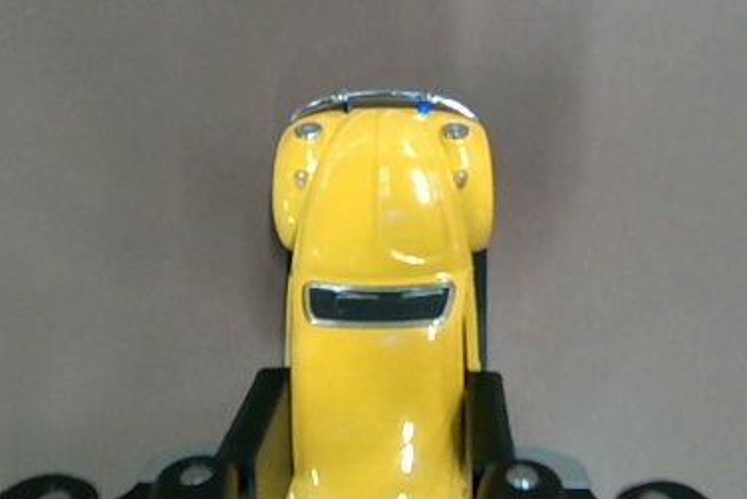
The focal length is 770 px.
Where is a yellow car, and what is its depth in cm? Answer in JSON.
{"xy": [382, 171], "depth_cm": 15.0}
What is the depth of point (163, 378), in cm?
18.3
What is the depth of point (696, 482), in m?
0.186
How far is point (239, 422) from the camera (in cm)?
13.6
